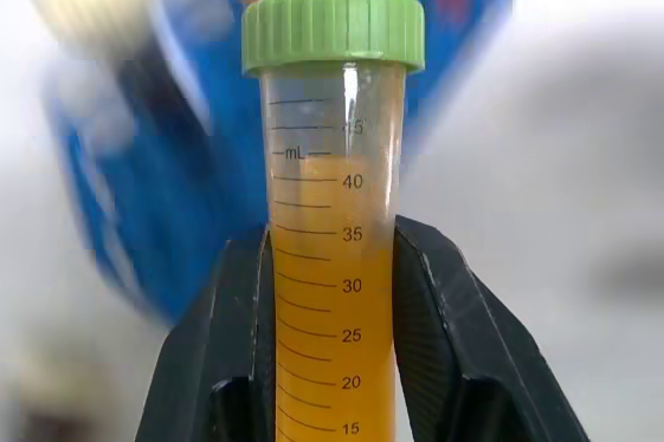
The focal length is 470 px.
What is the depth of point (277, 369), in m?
0.094
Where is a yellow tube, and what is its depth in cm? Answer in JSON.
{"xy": [334, 264], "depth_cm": 8.4}
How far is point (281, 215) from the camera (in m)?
0.088
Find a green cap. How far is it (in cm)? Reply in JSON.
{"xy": [334, 27], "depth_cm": 7.5}
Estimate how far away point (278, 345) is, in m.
0.092
